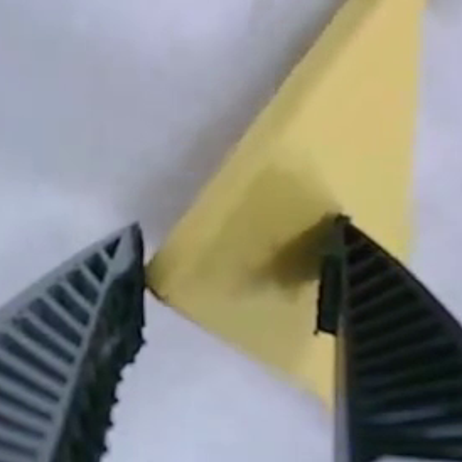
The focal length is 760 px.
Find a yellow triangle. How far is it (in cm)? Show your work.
Pixel: (326, 150)
Edge pixels: (232, 345), (421, 31)
Size in pixels = sqrt((421 - 232)**2 + (345 - 31)**2) = 366 px
Physical size ~ 6.0 cm
Depth = focal length * physical size / size in pixels = 760 * 6.0 / 366 = 12.5 cm
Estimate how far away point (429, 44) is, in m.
0.131
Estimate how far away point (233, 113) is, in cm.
13.5
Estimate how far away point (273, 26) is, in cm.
13.0
